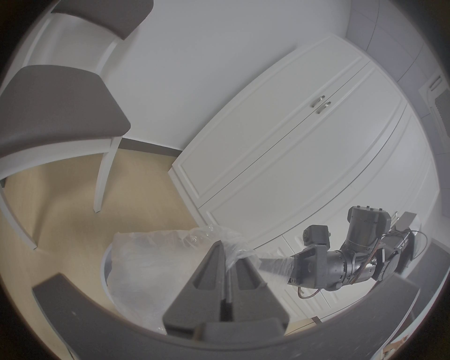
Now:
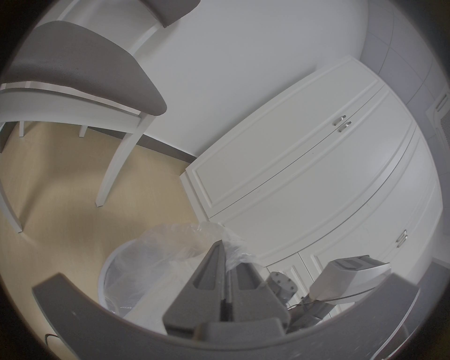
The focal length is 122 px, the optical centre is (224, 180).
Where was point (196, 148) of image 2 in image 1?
[180, 142]
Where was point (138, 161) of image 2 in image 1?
[126, 164]
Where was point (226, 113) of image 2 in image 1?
[204, 104]
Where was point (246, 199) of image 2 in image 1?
[229, 187]
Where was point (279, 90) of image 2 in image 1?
[257, 73]
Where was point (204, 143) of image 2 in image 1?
[187, 136]
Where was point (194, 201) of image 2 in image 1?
[184, 193]
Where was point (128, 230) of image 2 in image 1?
[125, 228]
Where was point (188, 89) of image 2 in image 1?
[161, 88]
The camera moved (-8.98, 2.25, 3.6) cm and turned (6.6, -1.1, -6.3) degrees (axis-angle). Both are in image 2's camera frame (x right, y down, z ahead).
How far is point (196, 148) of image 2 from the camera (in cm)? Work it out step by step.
Same point in image 1: (180, 142)
Lens distortion: small
With the camera's turn undone = (180, 142) rotated by (-6.6, 1.1, 6.3) degrees = (187, 153)
Shift in x = 187 - 196 = -9 px, too small to triangulate
Estimated depth ≈ 105.4 cm
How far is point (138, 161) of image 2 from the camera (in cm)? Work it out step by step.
Same point in image 1: (126, 164)
Lens distortion: too large to triangulate
Estimated depth ≈ 62.2 cm
